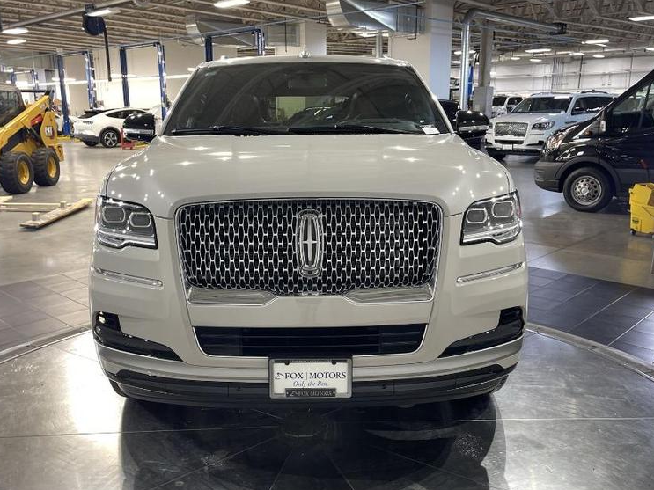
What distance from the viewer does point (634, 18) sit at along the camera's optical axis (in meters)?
21.7

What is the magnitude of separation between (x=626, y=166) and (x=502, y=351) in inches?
282

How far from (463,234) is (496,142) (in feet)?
46.7

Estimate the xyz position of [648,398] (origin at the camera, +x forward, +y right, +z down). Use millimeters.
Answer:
(3029, 1599, 764)

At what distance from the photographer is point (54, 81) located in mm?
41975

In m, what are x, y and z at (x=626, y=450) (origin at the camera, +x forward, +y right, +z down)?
(2.56, 1.26, 0.87)

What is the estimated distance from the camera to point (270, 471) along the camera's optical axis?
237cm

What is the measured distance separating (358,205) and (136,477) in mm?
1378

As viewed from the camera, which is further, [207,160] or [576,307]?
[576,307]

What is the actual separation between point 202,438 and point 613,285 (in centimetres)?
402

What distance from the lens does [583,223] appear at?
822 centimetres

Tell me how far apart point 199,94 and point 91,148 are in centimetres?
2115

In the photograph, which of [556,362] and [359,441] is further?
[556,362]

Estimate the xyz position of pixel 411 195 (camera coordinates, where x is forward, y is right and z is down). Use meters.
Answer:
(2.06, 0.29, -0.17)

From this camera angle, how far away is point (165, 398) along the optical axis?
219 centimetres

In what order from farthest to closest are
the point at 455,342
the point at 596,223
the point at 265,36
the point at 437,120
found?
the point at 265,36 > the point at 596,223 > the point at 437,120 > the point at 455,342

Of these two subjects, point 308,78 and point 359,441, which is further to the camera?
point 308,78

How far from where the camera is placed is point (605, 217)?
857 centimetres

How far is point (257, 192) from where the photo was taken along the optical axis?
203cm

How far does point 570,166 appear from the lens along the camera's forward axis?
8923 millimetres

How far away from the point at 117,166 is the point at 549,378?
7.94 ft

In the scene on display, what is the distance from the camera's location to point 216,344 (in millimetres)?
2066

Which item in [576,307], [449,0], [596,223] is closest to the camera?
[576,307]
